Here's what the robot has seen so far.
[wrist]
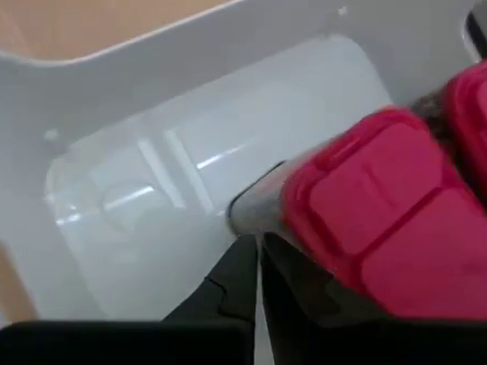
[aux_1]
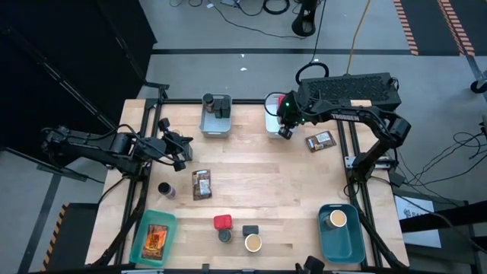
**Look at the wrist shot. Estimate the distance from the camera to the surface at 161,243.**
Close to 15.9 cm.

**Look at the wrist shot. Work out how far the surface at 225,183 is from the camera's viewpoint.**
Roughly 17.0 cm.

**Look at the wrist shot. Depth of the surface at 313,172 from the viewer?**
Roughly 9.1 cm.

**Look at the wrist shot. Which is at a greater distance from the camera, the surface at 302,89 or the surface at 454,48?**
That would be the surface at 302,89.

